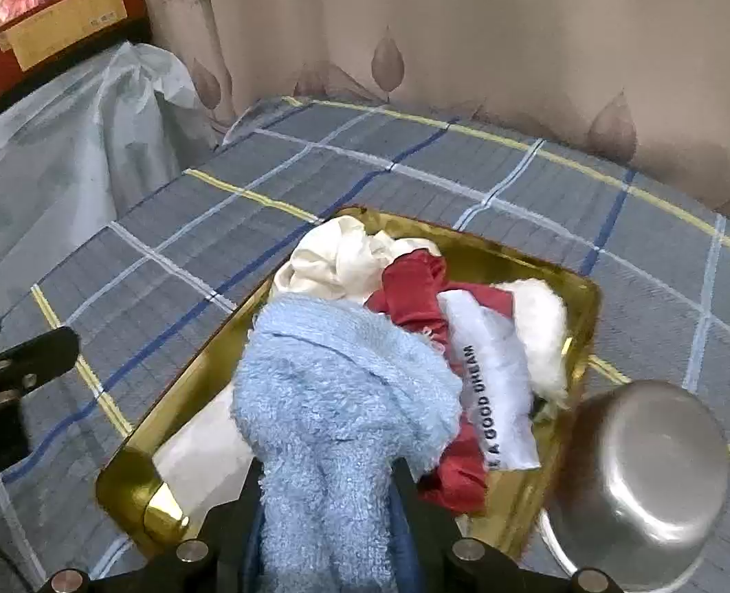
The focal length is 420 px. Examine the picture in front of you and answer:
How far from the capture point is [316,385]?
110mm

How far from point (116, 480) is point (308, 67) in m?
0.592

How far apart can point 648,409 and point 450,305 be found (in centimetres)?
11.8

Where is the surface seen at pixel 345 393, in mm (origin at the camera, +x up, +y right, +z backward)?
(-26, -5, -110)

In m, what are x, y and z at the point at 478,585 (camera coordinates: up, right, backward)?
(-0.051, 0.022, -0.062)

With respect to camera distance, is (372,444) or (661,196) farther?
(661,196)

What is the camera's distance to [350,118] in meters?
0.504

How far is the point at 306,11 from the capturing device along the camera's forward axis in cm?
48.7

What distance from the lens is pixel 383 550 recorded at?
8.6 cm

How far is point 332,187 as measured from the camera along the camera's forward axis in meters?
0.392

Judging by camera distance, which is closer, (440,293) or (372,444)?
(372,444)

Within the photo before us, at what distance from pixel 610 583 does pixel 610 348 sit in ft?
0.716

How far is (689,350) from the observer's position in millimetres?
236

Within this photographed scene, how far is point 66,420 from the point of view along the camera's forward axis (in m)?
0.233

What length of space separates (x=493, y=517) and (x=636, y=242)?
27.0 centimetres

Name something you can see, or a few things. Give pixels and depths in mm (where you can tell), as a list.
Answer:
- white printed band [495,391]
- light blue fluffy towel [337,404]: 108 mm
- red cloth [415,294]: 171 mm
- gold tray [581,301]: 219 mm
- steel bowl [646,486]: 145 mm

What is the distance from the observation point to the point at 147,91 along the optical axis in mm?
707

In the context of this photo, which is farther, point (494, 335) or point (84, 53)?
point (84, 53)
